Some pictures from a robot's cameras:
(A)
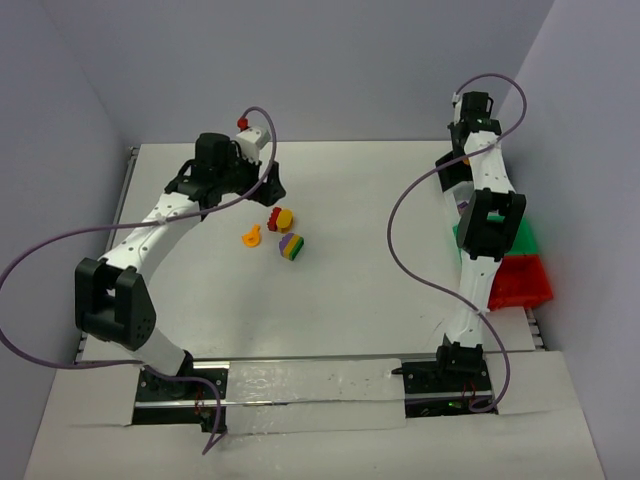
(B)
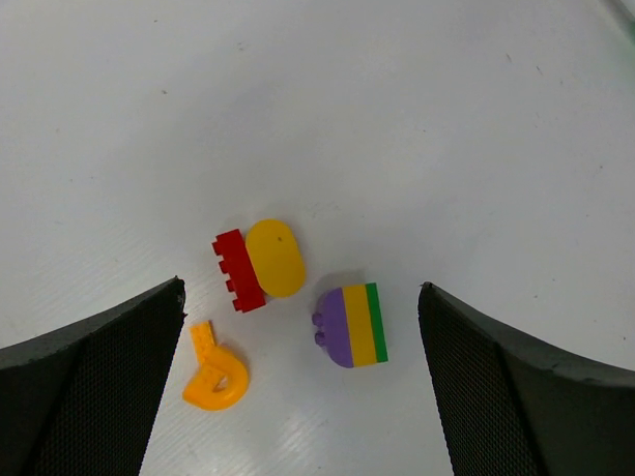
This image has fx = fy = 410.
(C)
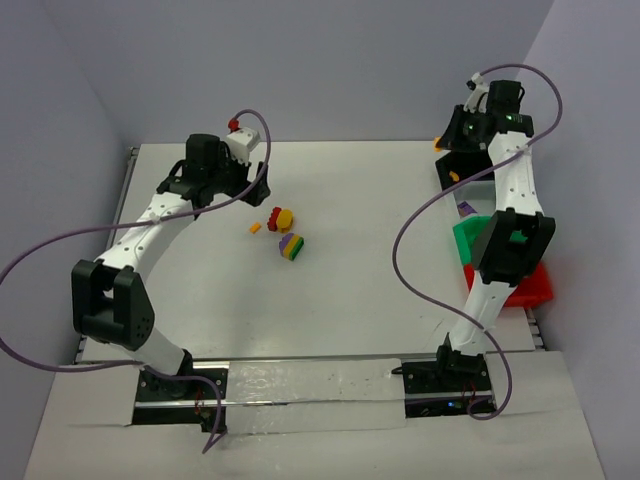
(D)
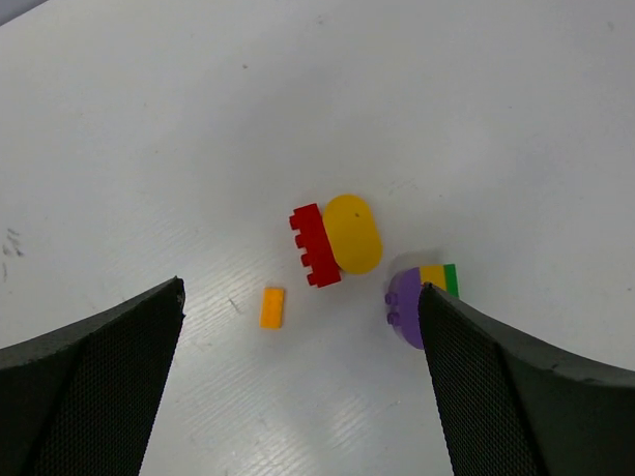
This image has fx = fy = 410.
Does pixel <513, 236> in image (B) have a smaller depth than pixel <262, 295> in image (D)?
no
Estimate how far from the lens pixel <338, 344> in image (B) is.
about 12.5 inches
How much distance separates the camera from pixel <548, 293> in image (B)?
about 15.5 inches
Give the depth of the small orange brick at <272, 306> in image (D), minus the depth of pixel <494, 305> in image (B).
-2.1 inches
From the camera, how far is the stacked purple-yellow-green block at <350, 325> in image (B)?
about 12.7 inches
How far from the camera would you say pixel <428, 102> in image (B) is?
about 15.8 inches
